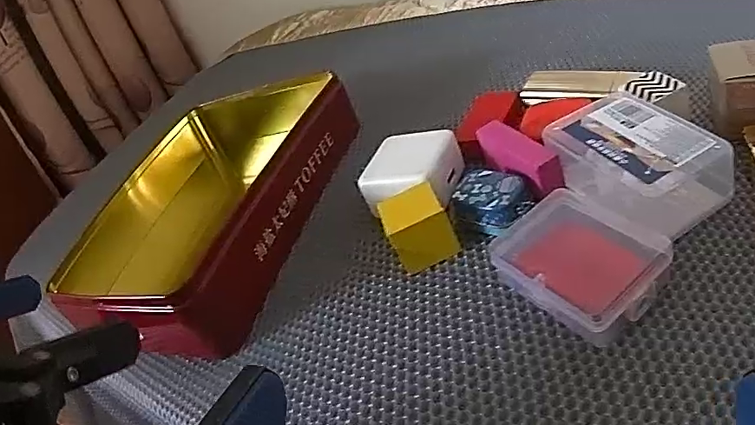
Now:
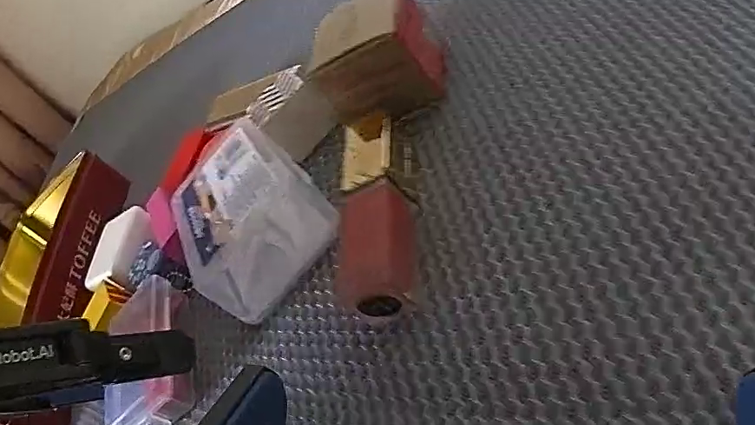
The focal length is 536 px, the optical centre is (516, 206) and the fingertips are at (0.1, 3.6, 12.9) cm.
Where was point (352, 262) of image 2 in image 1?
out of view
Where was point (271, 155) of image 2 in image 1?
[689, 124]
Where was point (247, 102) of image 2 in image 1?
[609, 84]
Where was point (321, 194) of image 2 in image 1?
[733, 163]
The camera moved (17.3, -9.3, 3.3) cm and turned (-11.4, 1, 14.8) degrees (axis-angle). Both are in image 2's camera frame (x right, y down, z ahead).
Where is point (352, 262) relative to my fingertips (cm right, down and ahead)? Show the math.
Same point in image 1: out of view, so can't triangulate
Estimated depth ≈ 18.6 cm
Right of the camera ≈ -5.9 cm
Down from the camera ≈ 2.0 cm
Offset = (right, down, depth) - fingertips = (-5.9, 2.0, 18.6) - (0.1, 3.6, 12.9) = (-6.0, -1.6, 5.7) cm
Between the fingers? no
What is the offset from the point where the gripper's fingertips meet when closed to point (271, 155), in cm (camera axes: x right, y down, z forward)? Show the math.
Same point in image 1: (689, 124)
Lens distortion: too large to triangulate
Estimated depth ≈ 21.5 cm
Right of the camera ≈ -10.7 cm
Down from the camera ≈ -2.2 cm
Offset = (right, down, depth) - fingertips = (-10.7, -2.2, 21.5) - (0.1, 3.6, 12.9) = (-10.8, -5.8, 8.6) cm
Between the fingers? no
